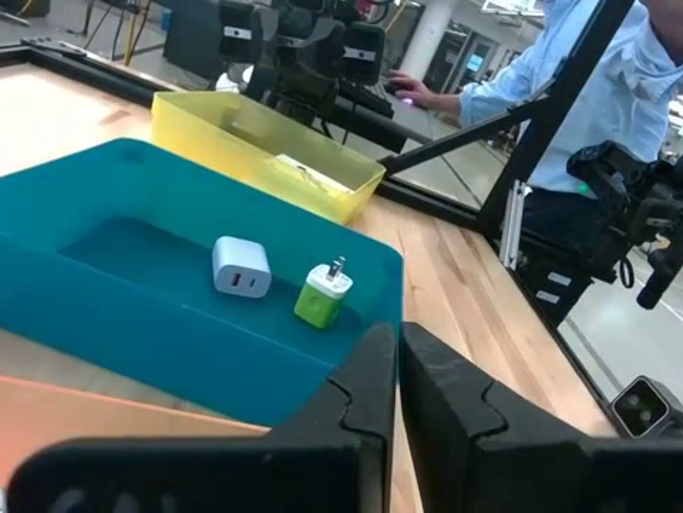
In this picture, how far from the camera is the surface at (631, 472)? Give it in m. 0.034 m
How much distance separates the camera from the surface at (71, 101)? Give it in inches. 21.8 in
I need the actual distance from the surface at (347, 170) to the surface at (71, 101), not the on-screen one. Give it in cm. 34.2 cm
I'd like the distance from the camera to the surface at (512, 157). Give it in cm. 71.1 cm
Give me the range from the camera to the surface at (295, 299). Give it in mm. 388 mm
